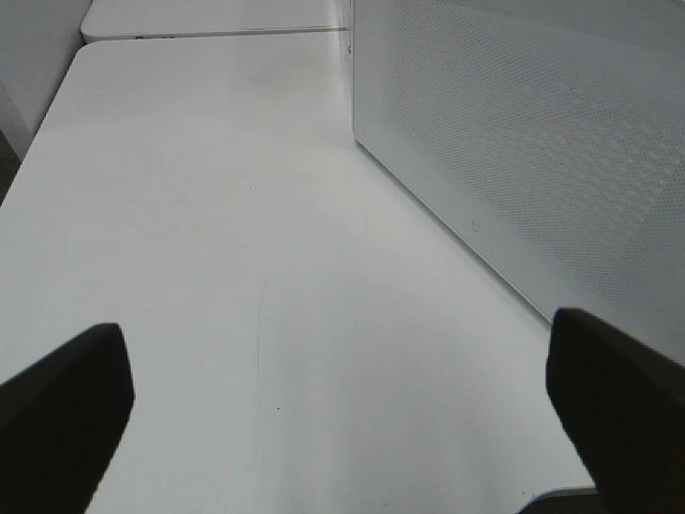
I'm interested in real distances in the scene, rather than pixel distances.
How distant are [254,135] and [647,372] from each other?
0.51 metres

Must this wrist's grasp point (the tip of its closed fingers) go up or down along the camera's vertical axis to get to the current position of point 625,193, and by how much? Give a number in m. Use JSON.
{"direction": "up", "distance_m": 0.054}

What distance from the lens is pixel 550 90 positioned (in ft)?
1.01

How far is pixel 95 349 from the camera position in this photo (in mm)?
105

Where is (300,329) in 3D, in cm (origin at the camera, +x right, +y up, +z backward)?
(-3.1, -7.3, -40.5)

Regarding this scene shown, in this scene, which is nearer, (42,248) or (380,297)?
(380,297)

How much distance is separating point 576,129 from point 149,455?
333 mm

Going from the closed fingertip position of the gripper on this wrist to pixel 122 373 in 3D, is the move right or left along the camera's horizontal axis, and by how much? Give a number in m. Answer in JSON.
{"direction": "left", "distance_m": 0.048}

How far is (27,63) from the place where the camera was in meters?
0.57

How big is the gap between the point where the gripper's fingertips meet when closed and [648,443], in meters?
0.06

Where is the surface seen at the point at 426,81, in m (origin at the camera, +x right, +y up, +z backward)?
(0.065, 0.115, -0.401)

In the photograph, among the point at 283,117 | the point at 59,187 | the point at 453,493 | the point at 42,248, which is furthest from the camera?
the point at 283,117

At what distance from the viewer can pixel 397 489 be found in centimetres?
33.0

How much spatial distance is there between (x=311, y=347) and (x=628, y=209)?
0.23m

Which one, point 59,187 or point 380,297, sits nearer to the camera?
point 380,297

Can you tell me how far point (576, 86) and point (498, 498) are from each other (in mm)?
247

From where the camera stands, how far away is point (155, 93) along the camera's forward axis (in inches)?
24.06

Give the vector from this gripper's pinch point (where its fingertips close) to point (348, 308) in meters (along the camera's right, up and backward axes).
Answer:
(0.006, -0.028, -0.295)

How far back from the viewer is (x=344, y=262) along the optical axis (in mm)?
445

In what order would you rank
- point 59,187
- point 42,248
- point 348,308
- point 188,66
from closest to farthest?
1. point 348,308
2. point 42,248
3. point 59,187
4. point 188,66

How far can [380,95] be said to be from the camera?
46.5 centimetres

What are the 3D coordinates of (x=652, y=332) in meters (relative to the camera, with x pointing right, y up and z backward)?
(0.184, -0.058, -0.315)

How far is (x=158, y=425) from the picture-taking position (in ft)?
1.18

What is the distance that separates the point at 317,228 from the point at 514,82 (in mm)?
211

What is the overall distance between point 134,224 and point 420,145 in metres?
0.26

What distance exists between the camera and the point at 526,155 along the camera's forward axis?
34.5cm

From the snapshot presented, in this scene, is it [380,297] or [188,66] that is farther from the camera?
[188,66]
